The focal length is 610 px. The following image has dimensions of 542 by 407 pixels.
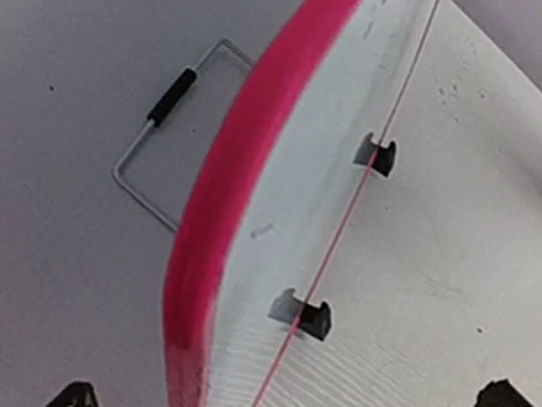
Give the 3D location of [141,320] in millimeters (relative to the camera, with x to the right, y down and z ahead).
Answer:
(-77, 71, 351)

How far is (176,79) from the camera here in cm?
43.3

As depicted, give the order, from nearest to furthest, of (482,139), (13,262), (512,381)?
1. (13,262)
2. (512,381)
3. (482,139)

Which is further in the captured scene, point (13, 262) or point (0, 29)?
point (0, 29)

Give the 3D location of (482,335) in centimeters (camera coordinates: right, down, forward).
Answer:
(17.3, 11.3, 47.7)

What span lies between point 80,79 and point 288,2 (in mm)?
221

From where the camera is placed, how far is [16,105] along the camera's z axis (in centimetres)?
36.2

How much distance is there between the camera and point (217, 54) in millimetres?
461

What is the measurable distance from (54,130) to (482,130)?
16.50 inches

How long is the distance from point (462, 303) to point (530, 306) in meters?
0.089

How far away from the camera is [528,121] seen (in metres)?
0.647

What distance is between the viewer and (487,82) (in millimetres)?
634

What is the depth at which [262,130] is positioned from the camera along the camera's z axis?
0.216 ft

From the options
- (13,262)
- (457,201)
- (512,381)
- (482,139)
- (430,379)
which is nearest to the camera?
(13,262)

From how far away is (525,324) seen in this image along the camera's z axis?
50.9cm

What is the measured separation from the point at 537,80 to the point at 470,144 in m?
0.218

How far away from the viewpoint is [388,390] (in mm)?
414

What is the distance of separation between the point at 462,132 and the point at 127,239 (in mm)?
358

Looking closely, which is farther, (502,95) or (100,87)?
(502,95)

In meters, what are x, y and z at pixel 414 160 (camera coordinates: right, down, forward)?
(0.126, -0.036, 0.520)

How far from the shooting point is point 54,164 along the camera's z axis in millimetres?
361

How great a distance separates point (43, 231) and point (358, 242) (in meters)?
0.228

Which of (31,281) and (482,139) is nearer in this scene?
(31,281)
